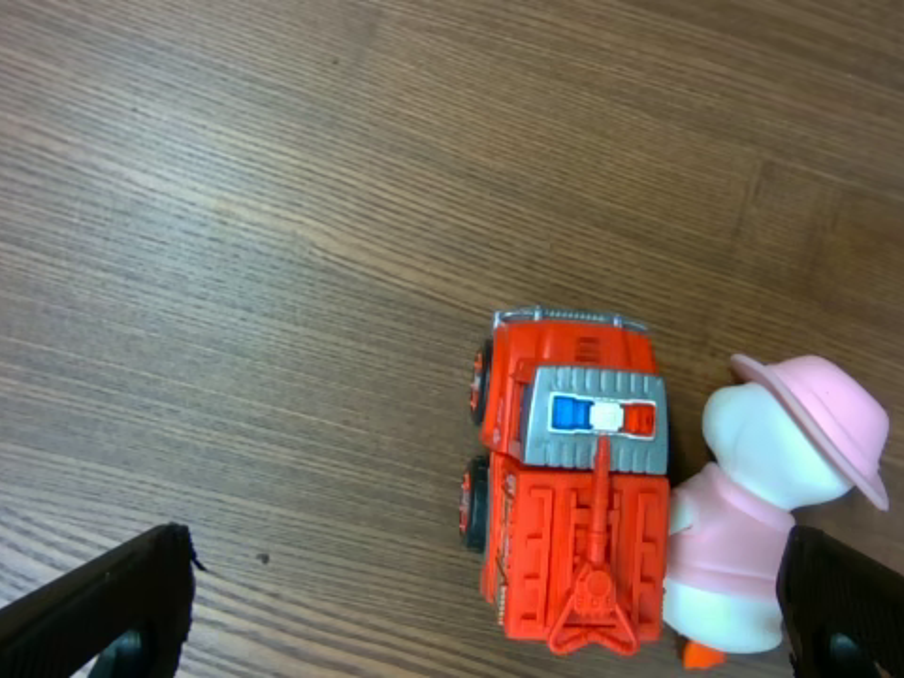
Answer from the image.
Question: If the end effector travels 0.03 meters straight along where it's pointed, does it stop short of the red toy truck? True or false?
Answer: true

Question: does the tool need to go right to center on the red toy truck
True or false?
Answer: true

